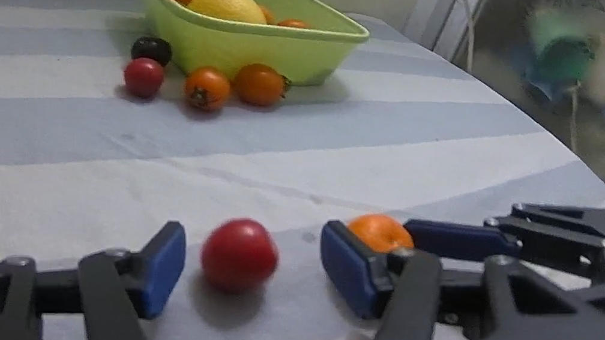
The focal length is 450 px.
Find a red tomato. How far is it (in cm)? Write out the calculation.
Position in the image: (237, 258)
Opposite edges: (202, 268), (274, 244)
Size in pixels = √((274 - 202)² + (268 - 244)²) = 76 px
Actual size ≈ 3.0 cm
Depth = focal length × actual size / size in pixels = 450 × 3.0 / 76 = 17.8 cm
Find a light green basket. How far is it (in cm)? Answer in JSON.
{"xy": [304, 55], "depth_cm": 34.7}
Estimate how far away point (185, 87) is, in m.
0.29
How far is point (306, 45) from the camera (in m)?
0.34
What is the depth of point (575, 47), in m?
0.57
